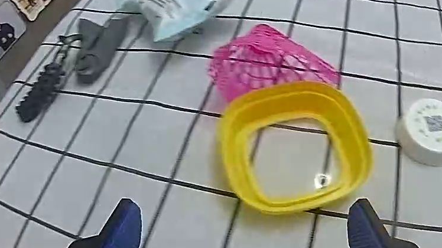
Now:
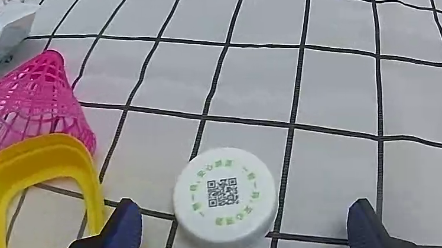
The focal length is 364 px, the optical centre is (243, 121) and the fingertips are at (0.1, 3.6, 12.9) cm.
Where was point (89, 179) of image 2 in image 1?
[336, 116]
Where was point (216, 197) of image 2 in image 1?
[432, 126]
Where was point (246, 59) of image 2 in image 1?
[414, 50]
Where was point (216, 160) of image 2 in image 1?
[426, 105]
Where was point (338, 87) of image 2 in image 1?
out of view
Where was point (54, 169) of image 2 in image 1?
[293, 112]
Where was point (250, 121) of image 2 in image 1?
[430, 88]
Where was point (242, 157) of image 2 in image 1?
[440, 104]
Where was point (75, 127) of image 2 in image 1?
[324, 77]
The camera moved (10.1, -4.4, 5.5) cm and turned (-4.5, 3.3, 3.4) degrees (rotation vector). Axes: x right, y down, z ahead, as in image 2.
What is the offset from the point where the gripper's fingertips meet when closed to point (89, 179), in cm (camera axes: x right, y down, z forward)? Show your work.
Match in image 1: (336, 116)
Lens distortion: noticeable, but triangulation still works here
Without the rotation = (336, 116) rotated by (4.5, -3.3, -3.4) degrees = (313, 83)
Parallax in x = 313 - 89 = 224 px
Pixels from centre = 313 - 243 = 70 px
Depth = (focal length * move right - pixels from centre * move ahead) / parallax = (364 * 10.1 - 70 * 5.5) / 224 = (3676.4 - 385) / 224 = 3291.4 / 224 = 14.7 cm
Right of the camera: about -6.7 cm
Down from the camera: about 2.5 cm
From the fingertips = (right, down, depth) - fingertips = (-6.7, 2.5, 14.7) - (0.1, 3.6, 12.9) = (-6.8, -1.1, 1.8) cm
Would closing now pinch that exact spot? no
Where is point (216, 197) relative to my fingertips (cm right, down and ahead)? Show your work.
Match in image 1: (432, 126)
Lens distortion: too large to triangulate
Depth: about 12.7 cm
Right of the camera = (x - centre x) * depth / focal length = (216 - 243) * 12.7 / 364 = -0.9 cm
Down from the camera = (y - centre y) * depth / focal length = (197 - 121) * 12.7 / 364 = 2.7 cm
From the fingertips = (right, down, depth) - fingertips = (-0.9, 2.7, 12.7) - (0.1, 3.6, 12.9) = (-1.0, -0.9, -0.2) cm
Would closing now pinch that exact spot? yes
